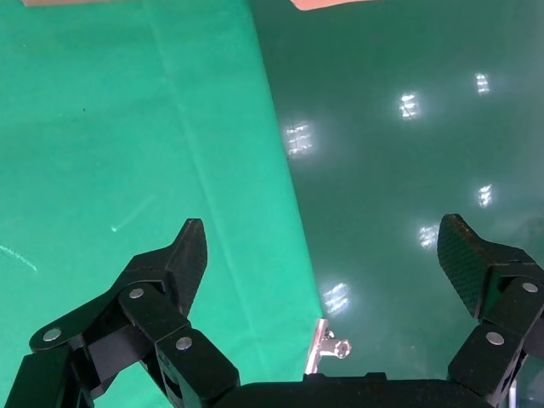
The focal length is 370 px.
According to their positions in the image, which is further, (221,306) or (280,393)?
(221,306)

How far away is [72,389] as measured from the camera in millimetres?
82

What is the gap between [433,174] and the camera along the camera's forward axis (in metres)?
0.594

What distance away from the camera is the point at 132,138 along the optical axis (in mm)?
335

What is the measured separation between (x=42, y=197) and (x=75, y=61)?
111 millimetres

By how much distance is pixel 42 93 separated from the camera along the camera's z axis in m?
0.297

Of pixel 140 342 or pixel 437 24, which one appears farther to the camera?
pixel 437 24

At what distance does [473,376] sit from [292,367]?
430 millimetres

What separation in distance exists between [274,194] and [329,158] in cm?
9.3

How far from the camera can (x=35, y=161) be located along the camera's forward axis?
0.298m

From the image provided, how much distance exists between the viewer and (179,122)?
357 mm

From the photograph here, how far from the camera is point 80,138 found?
31.3cm

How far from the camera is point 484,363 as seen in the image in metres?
0.071

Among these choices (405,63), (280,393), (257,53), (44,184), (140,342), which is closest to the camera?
(280,393)

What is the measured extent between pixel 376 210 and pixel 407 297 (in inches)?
6.80

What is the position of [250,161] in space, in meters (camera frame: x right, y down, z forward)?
(-0.022, -0.046, 0.402)

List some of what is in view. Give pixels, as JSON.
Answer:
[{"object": "box", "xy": [326, 3]}]

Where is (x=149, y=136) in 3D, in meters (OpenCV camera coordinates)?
(-0.110, -0.061, 0.342)
